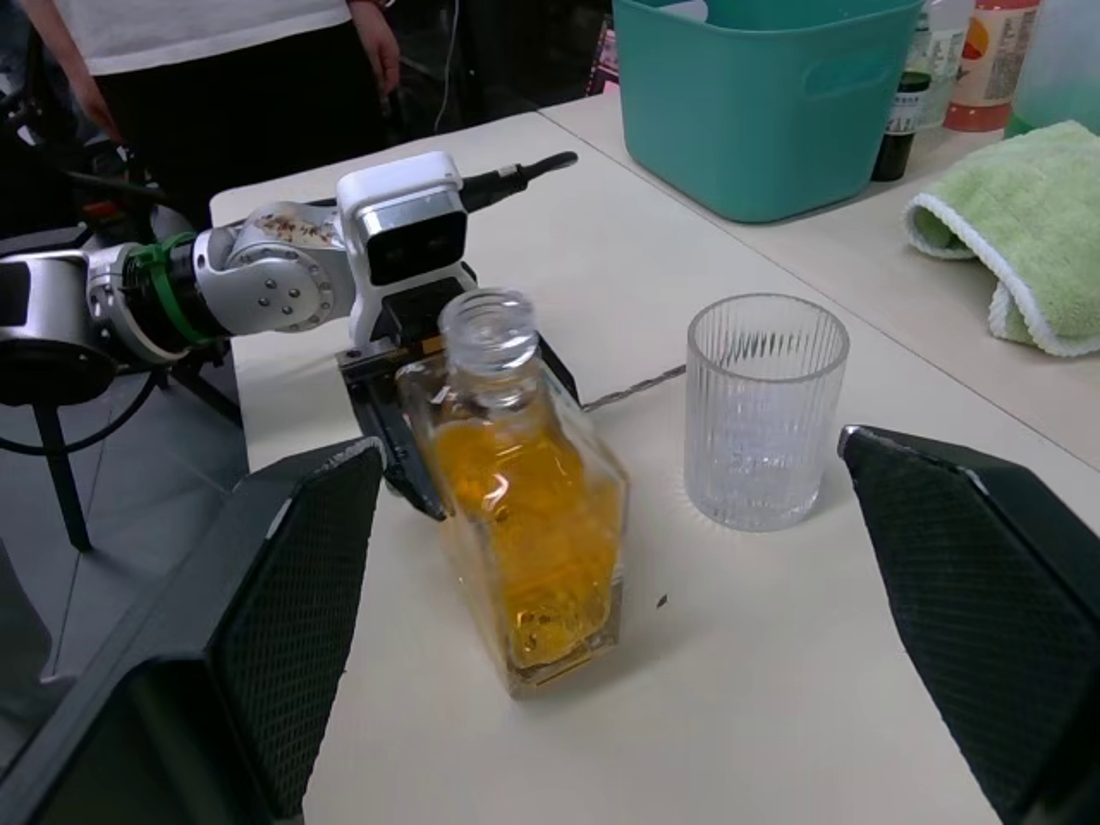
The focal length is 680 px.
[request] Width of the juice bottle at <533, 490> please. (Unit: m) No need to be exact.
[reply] 0.06
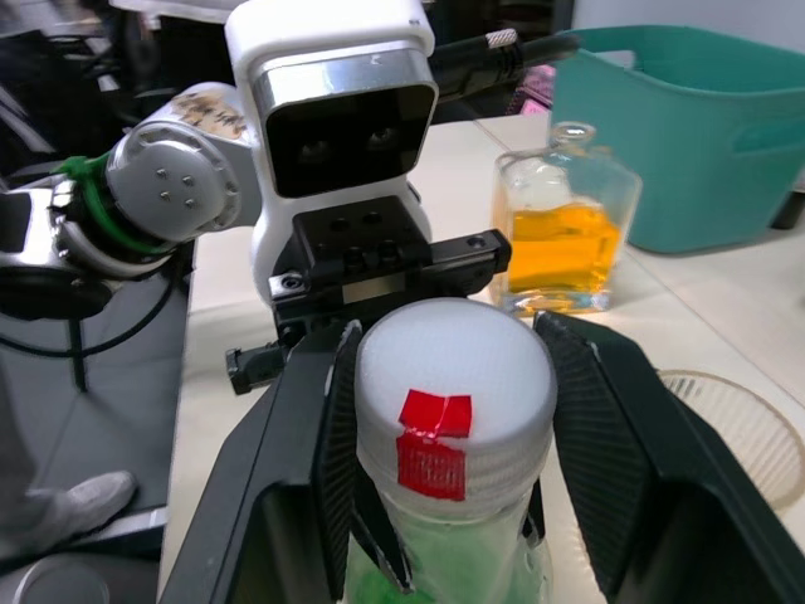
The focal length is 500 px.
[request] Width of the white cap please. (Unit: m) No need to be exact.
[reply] 0.03
